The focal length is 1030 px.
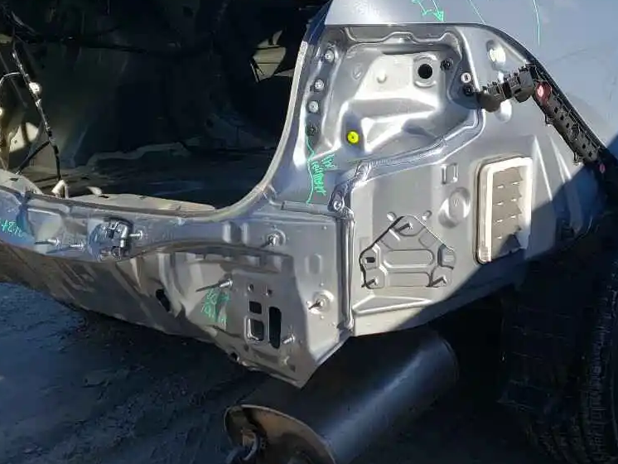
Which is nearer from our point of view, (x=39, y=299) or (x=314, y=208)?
(x=314, y=208)

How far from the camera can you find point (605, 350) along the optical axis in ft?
9.16

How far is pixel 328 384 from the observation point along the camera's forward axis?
2646 mm

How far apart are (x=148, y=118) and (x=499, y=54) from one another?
2013 mm

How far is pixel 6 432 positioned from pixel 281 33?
1.76 meters

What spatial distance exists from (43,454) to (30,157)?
3.40 ft

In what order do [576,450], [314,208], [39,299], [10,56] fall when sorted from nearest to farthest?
[314,208], [576,450], [10,56], [39,299]

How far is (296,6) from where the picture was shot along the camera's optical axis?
3.78 m

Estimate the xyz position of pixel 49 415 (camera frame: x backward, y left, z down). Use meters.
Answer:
(-3.68, 0.90, 0.63)

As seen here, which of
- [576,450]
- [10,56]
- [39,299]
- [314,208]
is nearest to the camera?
[314,208]

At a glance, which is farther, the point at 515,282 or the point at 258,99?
the point at 258,99

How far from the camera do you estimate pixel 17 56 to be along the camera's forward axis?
12.0 feet

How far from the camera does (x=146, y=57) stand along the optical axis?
400 centimetres

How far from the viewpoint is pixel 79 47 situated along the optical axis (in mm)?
3818

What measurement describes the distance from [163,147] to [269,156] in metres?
0.46

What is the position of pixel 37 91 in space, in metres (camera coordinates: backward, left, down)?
(-3.72, 0.97, -0.50)

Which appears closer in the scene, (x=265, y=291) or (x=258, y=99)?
(x=265, y=291)

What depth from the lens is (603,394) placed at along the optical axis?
2.82 metres

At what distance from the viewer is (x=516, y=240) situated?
2.46 metres

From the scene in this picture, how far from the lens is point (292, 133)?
2355mm

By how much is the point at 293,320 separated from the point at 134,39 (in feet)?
6.49

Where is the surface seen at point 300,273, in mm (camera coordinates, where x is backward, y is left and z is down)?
(-2285, 18, 89)

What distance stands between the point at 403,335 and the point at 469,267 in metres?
0.41
